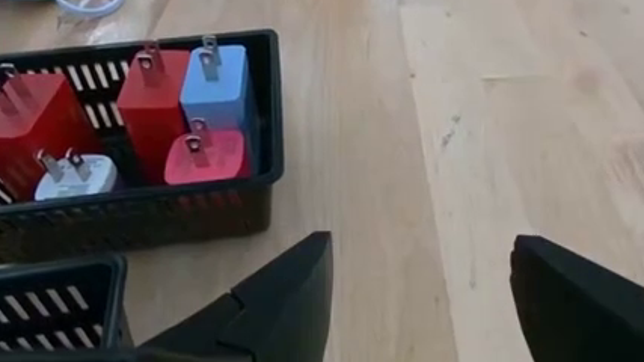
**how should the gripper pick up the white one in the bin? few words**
Grip the body, avoid the prongs.

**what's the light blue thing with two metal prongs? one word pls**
Charger

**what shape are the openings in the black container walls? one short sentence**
They're narrow, elongated slots.

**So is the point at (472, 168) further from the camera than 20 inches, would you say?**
Nope

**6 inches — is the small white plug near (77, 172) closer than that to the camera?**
Nope

